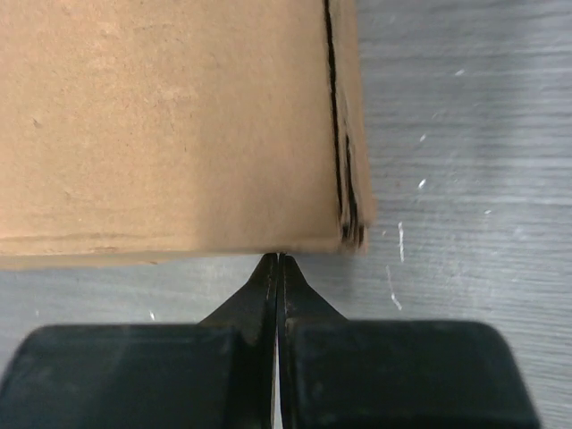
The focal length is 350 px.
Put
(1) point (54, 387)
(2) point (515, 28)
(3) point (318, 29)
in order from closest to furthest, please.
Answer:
(1) point (54, 387), (3) point (318, 29), (2) point (515, 28)

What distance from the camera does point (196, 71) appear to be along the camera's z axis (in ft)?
0.325

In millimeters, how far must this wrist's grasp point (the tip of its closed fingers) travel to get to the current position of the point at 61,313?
138

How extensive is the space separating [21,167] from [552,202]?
182 mm

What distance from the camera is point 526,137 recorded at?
124mm

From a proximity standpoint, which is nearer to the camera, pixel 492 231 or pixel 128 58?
pixel 128 58

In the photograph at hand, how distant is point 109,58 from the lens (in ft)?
0.338

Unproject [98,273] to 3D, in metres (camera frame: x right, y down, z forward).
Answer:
(-0.097, 0.029, 0.185)

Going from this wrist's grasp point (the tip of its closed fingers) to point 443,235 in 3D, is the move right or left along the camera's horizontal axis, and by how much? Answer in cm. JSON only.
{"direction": "right", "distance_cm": 6.7}

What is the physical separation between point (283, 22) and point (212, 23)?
21 mm

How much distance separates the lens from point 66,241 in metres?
0.108

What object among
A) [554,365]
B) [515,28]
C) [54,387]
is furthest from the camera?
[554,365]

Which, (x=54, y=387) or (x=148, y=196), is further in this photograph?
(x=148, y=196)

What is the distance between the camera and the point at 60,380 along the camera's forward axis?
0.031m

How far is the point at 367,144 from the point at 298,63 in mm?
52

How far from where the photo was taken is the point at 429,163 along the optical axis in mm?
134

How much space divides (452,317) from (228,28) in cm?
13.7

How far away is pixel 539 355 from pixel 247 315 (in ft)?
0.426

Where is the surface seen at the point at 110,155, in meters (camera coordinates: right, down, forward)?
(-0.051, -0.019, 0.104)

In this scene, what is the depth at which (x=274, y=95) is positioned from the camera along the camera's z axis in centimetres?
9.6

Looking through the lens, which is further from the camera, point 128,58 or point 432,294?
point 432,294

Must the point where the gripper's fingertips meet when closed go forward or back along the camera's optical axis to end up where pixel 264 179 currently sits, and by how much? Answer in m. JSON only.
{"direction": "back", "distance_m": 0.054}

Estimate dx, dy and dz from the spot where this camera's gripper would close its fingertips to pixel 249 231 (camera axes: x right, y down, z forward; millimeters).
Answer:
(-6, -14, -52)

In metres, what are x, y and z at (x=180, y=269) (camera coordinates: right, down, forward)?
(-0.049, 0.025, 0.172)

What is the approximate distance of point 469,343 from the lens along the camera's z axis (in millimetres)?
33

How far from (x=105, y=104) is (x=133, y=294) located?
11.1cm

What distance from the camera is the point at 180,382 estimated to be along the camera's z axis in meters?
0.031
